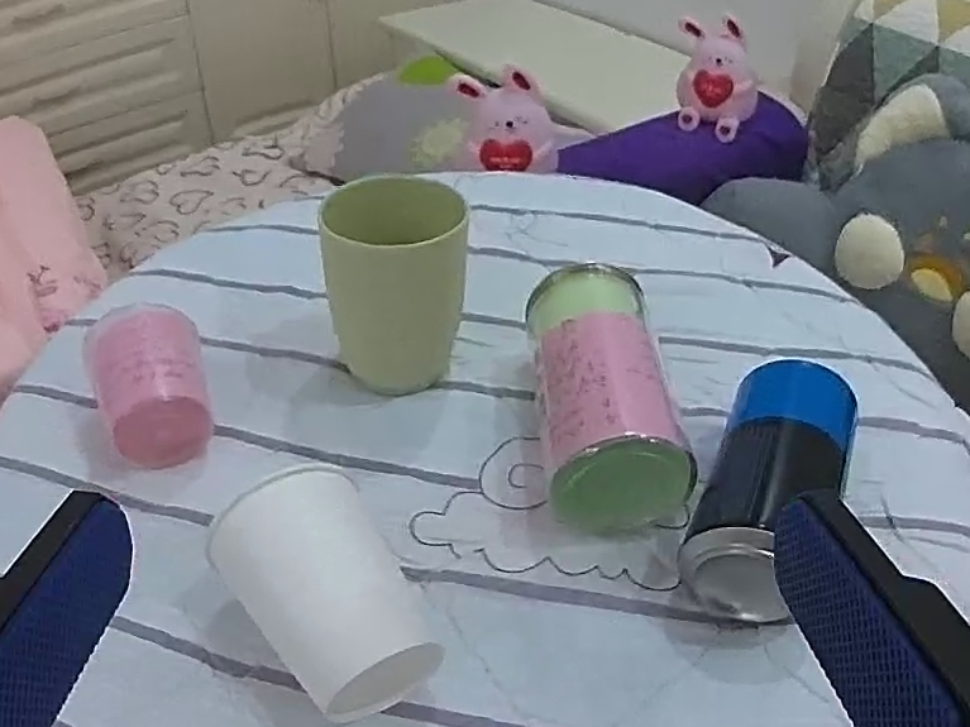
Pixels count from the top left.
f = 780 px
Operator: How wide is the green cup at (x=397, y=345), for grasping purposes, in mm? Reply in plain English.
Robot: Side to side, the width of the green cup at (x=397, y=345) is about 71 mm.
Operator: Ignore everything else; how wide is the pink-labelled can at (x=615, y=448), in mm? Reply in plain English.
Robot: The pink-labelled can at (x=615, y=448) has a width of 58 mm.
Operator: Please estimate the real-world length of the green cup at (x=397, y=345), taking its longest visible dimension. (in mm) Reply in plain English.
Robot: The longest visible dimension of the green cup at (x=397, y=345) is 121 mm.
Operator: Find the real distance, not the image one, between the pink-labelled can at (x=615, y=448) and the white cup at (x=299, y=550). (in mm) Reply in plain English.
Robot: The distance of the pink-labelled can at (x=615, y=448) from the white cup at (x=299, y=550) is about 135 mm.
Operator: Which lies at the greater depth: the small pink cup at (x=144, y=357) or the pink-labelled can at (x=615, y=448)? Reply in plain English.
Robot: Between the small pink cup at (x=144, y=357) and the pink-labelled can at (x=615, y=448), the more distant from the lens is the small pink cup.
